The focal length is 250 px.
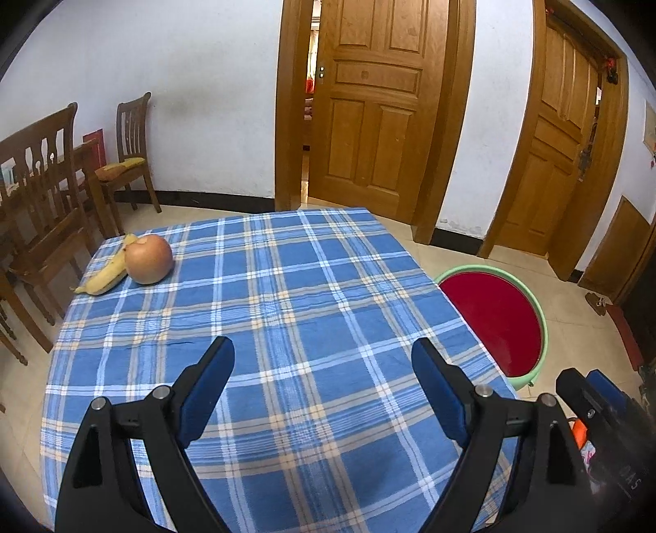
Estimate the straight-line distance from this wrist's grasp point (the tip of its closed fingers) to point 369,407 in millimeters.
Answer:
125

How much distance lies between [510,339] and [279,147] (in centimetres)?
136.6

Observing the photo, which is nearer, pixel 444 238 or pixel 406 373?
pixel 406 373

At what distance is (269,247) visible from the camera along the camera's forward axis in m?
0.384

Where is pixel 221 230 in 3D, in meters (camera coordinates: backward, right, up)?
(-0.409, -0.180, 0.071)

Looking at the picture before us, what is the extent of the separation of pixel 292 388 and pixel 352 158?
5.214ft

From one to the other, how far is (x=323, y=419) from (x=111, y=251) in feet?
1.496

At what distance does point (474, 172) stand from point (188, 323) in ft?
4.715

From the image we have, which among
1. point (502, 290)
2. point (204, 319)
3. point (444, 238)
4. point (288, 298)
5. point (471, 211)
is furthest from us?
point (444, 238)

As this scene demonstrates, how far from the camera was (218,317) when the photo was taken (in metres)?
0.270

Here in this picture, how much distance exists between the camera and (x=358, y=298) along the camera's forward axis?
1.034 feet

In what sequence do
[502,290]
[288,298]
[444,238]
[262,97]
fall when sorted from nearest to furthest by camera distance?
1. [288,298]
2. [502,290]
3. [262,97]
4. [444,238]

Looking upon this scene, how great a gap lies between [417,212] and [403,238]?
186 mm

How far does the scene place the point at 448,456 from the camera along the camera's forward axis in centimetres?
16.3

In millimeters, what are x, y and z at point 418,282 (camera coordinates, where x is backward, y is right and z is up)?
(-348, 135, -15)

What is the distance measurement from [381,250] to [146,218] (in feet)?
6.038

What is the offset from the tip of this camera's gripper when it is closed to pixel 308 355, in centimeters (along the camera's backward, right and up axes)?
(-11.6, -1.7, -5.0)

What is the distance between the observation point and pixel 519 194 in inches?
52.03

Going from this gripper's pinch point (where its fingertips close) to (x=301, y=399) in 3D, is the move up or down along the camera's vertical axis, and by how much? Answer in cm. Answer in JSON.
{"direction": "down", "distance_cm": 8.2}

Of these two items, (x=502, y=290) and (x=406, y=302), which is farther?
(x=502, y=290)

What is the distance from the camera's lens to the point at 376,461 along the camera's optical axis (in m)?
0.165

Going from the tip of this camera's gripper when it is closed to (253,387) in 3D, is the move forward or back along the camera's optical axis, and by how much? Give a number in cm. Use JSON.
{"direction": "forward", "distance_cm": 8.2}

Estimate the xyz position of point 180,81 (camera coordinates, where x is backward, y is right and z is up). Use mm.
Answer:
(-1036, -898, 1179)

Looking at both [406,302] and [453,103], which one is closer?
[406,302]

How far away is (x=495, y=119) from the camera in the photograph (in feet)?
2.975

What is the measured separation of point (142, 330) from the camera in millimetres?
238

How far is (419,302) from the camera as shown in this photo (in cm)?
31.6
